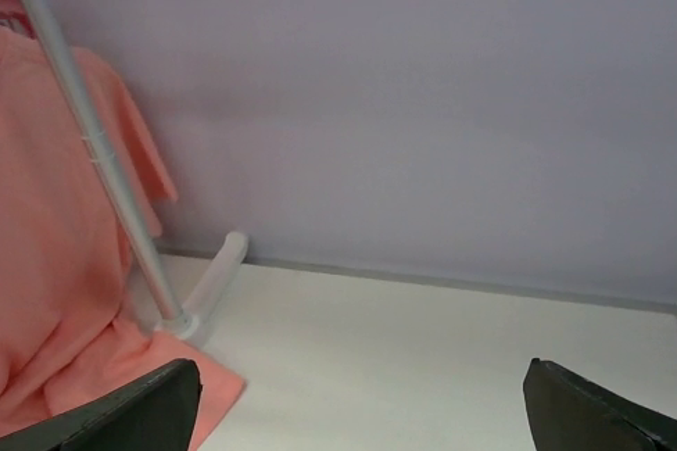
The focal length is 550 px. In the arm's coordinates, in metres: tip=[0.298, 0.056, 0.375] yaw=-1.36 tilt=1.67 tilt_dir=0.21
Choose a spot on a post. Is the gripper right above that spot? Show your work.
Post: at (95, 146)
Where the gripper would land: below the image
Error right in the image ≈ -0.245 m
Error up in the image ≈ 0.352 m
Image right, in the arm's axes = (cos(yaw), sin(yaw)) = (cos(-1.36), sin(-1.36)) = (0.209, -0.978)
Image up, in the arm's axes = (-sin(yaw), cos(yaw)) = (0.978, 0.209)
Move = error right × image right + error up × image up = -0.245 × (0.209, -0.978) + 0.352 × (0.978, 0.209) = (0.293, 0.313) m
Goal = tip + move = (0.298, 0.056) + (0.293, 0.313) = (0.591, 0.369) m
Length of the move = √(0.293² + 0.313²) = 0.429 m
Lined up (within 0.02 m)? 0.429 ≥ 0.02, so no
